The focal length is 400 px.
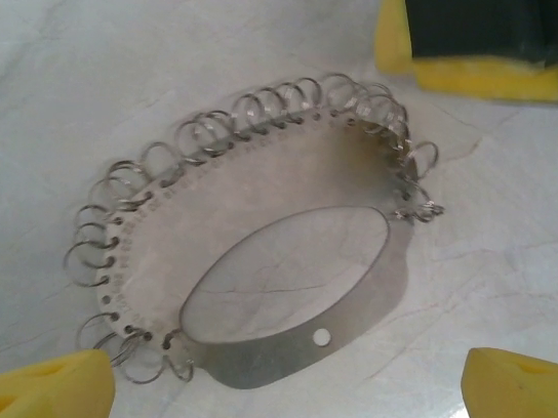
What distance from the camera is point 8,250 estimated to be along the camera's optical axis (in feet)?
0.65

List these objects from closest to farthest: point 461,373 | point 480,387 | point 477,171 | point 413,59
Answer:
point 480,387, point 413,59, point 461,373, point 477,171

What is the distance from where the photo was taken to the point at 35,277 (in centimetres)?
19.6

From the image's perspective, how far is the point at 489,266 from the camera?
0.20 metres

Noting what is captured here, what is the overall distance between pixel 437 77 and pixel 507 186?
7.5 centimetres

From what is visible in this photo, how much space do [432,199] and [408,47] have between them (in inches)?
3.93

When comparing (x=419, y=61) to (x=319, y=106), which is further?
(x=319, y=106)

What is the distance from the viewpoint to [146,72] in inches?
8.66

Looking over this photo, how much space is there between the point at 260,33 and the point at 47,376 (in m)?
0.20

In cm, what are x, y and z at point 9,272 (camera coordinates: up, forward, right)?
(-3.1, 19.6, -13.2)

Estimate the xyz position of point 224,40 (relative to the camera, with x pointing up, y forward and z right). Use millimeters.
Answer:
(93, 225, -30)

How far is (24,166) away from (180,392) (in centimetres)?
13.9

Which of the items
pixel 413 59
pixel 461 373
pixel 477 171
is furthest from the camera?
pixel 477 171

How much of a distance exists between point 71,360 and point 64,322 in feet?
0.41

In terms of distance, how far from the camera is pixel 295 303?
0.20 m

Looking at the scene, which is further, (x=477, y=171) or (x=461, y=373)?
(x=477, y=171)

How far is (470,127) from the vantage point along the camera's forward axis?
220mm

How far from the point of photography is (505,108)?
0.22m

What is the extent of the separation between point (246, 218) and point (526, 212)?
148mm

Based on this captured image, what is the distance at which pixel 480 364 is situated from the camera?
8.6 cm

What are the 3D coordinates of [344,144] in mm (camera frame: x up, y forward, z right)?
(34, 214, 35)

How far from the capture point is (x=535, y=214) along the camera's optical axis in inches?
8.29
